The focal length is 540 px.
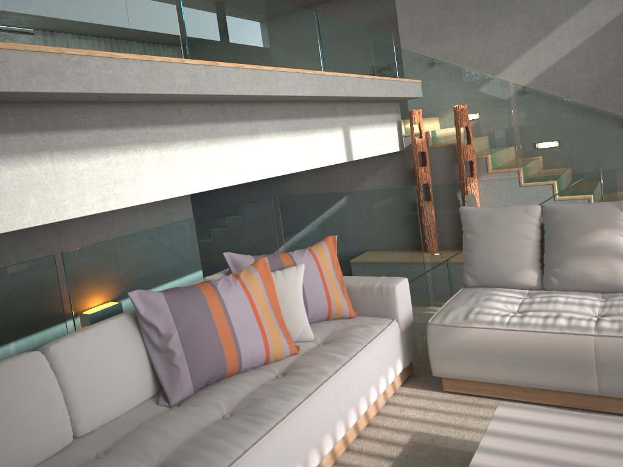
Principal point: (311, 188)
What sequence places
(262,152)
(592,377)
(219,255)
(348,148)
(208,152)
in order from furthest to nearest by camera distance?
1. (348,148)
2. (219,255)
3. (262,152)
4. (208,152)
5. (592,377)

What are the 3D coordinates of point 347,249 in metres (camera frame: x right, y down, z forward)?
(0.31, 0.53, 4.61)

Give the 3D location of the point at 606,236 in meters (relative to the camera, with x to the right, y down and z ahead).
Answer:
(1.60, 0.26, 2.92)

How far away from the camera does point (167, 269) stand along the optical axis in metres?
3.81

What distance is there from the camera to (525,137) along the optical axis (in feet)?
18.8

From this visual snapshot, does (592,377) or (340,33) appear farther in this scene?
(340,33)

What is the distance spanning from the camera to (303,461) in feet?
6.82

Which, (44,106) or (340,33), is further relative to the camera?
(340,33)

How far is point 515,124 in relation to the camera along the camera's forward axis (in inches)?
277

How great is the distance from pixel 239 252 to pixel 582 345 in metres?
2.75

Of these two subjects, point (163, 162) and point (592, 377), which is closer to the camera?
point (592, 377)

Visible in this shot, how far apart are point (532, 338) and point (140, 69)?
2.32m

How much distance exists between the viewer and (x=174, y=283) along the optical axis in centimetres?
386

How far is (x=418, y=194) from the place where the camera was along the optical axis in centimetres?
616

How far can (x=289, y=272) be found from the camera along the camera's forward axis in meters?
2.88

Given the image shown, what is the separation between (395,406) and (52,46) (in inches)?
97.1

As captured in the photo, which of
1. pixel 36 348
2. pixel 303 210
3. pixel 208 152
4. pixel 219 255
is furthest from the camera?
pixel 303 210

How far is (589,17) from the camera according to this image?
643cm

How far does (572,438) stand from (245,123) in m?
2.77

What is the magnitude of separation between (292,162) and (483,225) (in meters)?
1.66

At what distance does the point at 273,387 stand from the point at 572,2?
20.3ft

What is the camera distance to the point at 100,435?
2.11 m

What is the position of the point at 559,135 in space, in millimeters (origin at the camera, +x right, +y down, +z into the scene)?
(2564, -550, 5561)
